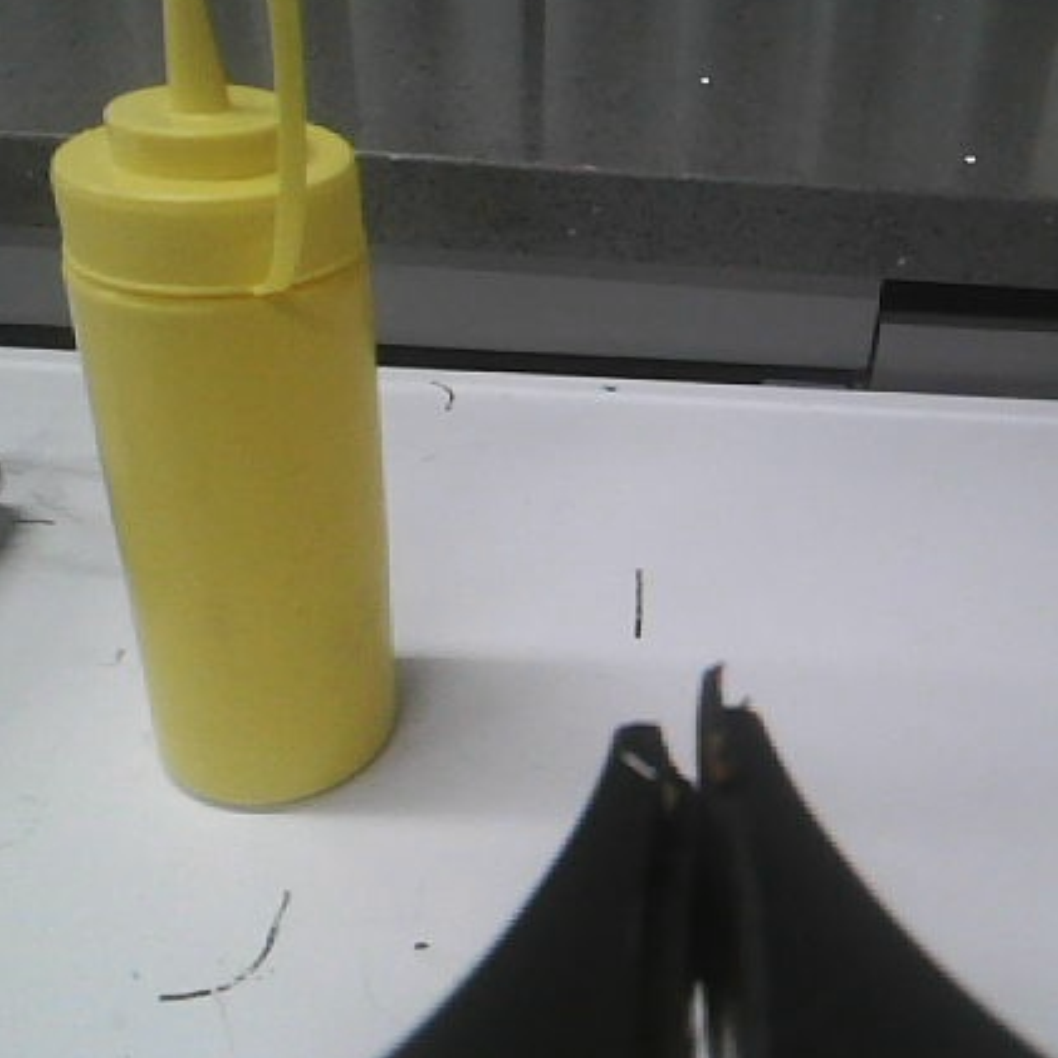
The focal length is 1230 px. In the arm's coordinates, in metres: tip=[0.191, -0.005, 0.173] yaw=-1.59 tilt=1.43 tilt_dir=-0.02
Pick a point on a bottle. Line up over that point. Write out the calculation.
Bottle: at (214, 255)
Spot straight below the gripper: below the image
Error right in the image ≈ -0.092 m
Error up in the image ≈ 0.145 m
Image right, in the arm's axes = (cos(yaw), sin(yaw)) = (cos(-1.59), sin(-1.59)) = (-0.019, -1.000)
Image up, in the arm's axes = (-sin(yaw), cos(yaw)) = (1.000, -0.019)
Move = error right × image right + error up × image up = -0.092 × (-0.019, -1.000) + 0.145 × (1.000, -0.019) = (0.147, 0.089) m
Goal = tip + move = (0.191, -0.005) + (0.147, 0.089) = (0.338, 0.084) m
Distance to move = √(0.147² + 0.089²) = 0.172 m
Lined up before the move (within 0.02 m)? 0.172 ≥ 0.02, so no
